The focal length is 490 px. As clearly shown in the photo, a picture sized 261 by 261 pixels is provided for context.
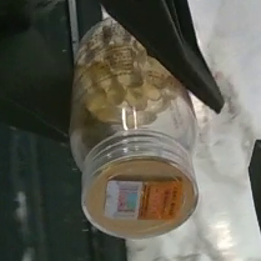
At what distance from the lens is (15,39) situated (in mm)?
211

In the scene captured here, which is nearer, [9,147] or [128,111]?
[128,111]

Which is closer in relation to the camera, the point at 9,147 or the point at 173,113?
the point at 173,113

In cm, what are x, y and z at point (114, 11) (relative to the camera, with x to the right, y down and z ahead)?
(-0.5, -3.9, 15.8)

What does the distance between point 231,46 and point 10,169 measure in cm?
22.9

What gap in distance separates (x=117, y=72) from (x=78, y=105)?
21 mm

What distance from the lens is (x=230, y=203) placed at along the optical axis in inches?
14.89

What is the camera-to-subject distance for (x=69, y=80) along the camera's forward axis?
9.17 inches

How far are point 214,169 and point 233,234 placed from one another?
0.165ft

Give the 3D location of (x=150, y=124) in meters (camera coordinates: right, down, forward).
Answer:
(0.007, -0.002, 0.170)

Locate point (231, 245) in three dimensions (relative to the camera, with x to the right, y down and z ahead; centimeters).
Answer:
(7.7, 8.6, 37.8)

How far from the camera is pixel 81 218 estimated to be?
433 mm

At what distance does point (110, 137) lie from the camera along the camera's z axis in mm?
168

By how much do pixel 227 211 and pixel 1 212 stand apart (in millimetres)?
211

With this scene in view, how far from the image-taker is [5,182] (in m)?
0.461

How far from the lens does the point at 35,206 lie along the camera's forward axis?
44.8cm

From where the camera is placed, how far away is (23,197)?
45.3 centimetres

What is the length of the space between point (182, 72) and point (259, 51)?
199 millimetres

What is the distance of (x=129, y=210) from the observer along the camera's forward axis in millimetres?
169

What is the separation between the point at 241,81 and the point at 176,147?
22.5cm
